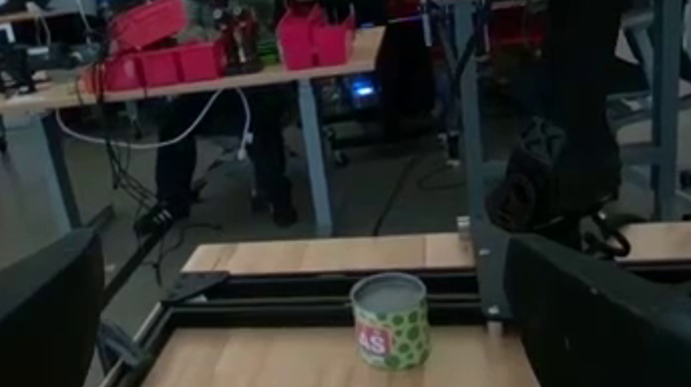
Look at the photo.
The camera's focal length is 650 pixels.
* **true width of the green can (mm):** 61
